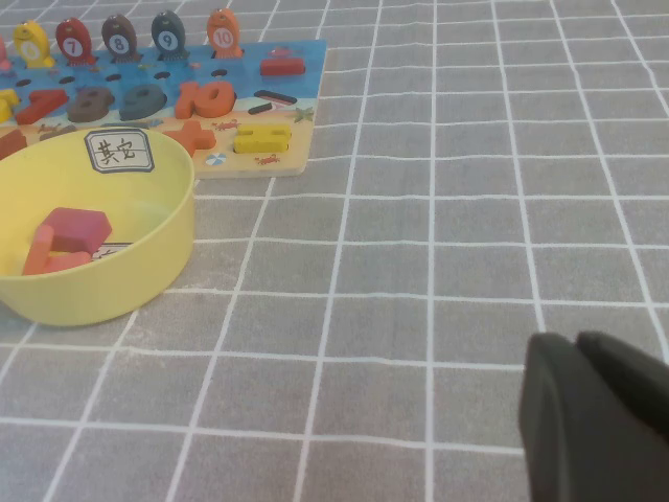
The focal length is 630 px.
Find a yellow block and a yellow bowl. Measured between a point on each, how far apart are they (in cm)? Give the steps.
Yellow block: pixel (256, 138), depth ≈ 39.7 cm
Yellow bowl: pixel (147, 204), depth ≈ 36.4 cm
Offset across the image ≈ 7.4 cm
Depth offset = 39.7 - 36.4 = 3.3 cm
Distance = √(offset across the image² + depth offset²) = √(7.4² + 3.3²) = 8.1 cm
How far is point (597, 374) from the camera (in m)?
0.095
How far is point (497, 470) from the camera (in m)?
0.234
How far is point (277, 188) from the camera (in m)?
0.375
